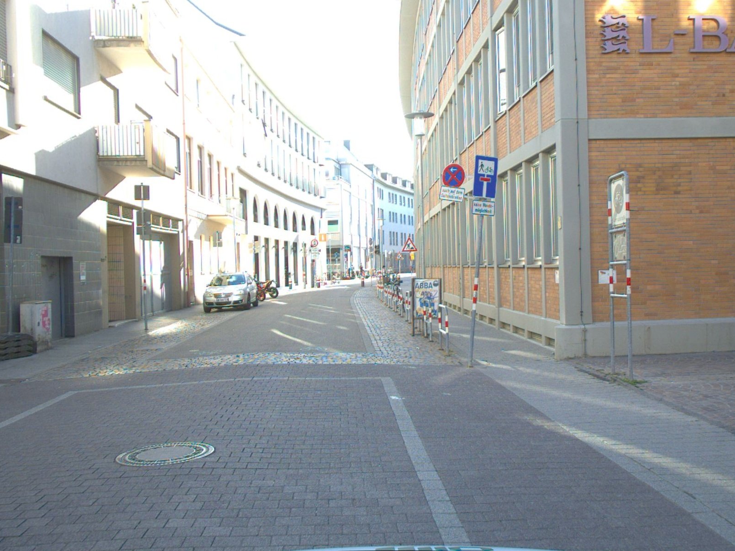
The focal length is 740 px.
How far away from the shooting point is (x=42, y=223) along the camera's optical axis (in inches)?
663

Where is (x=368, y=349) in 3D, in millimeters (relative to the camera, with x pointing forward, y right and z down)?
(14106, 14, 1337)

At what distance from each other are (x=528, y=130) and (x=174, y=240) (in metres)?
20.0

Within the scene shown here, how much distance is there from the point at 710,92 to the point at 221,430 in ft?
32.0

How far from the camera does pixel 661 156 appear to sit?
11904mm

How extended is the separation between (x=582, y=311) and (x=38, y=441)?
327 inches

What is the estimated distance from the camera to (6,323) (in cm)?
1504

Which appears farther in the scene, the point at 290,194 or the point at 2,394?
the point at 290,194

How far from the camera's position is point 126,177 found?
22724 millimetres

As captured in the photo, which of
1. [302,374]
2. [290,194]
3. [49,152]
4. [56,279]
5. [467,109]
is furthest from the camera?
[290,194]

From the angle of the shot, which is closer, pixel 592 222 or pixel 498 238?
pixel 592 222

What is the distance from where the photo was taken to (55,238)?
1754cm

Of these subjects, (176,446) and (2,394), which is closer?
(176,446)

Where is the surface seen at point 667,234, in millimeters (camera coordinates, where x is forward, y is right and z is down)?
(11960, 4915, -638)

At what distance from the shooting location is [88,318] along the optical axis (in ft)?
64.5

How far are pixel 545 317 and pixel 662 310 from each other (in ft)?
7.33

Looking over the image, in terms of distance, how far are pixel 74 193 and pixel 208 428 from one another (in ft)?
44.3

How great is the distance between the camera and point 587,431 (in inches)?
273

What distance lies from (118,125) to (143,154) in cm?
277

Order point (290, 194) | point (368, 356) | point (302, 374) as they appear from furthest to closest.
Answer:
1. point (290, 194)
2. point (368, 356)
3. point (302, 374)

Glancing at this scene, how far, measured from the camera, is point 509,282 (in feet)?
53.9

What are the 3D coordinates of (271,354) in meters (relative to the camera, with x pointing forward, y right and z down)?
(13.18, -1.69, 1.34)

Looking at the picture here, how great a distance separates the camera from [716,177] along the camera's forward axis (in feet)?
40.0
